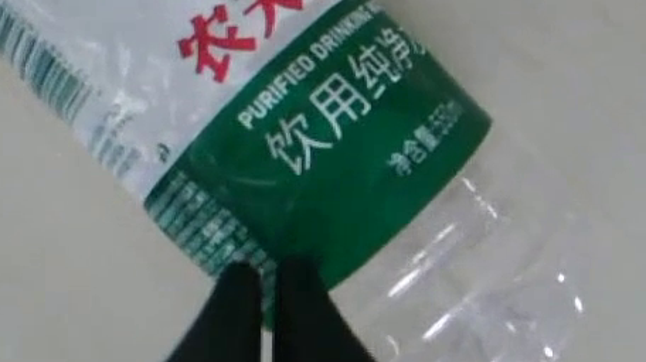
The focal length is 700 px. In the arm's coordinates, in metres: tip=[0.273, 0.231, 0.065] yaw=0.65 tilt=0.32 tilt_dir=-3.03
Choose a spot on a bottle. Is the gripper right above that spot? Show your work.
Bottle: pixel (465, 304)
Going straight down, the gripper lands at: (336, 196)
Error right in the image ≈ 0.036 m
Error up in the image ≈ -0.026 m
Image right, in the arm's axes = (cos(yaw), sin(yaw)) = (cos(0.65), sin(0.65)) = (0.796, 0.605)
Image up, in the arm's axes = (-sin(yaw), cos(yaw)) = (-0.605, 0.796)
Move = error right × image right + error up × image up = 0.036 × (0.796, 0.605) + (-0.026) × (-0.605, 0.796) = (0.044, 0.001) m
Target = tip + move = (0.273, 0.231) + (0.044, 0.001) = (0.317, 0.232) m
Distance to move = √(0.044² + 0.001²) = 0.044 m
Lined up (within 0.02 m)? 0.044 ≥ 0.02, so no
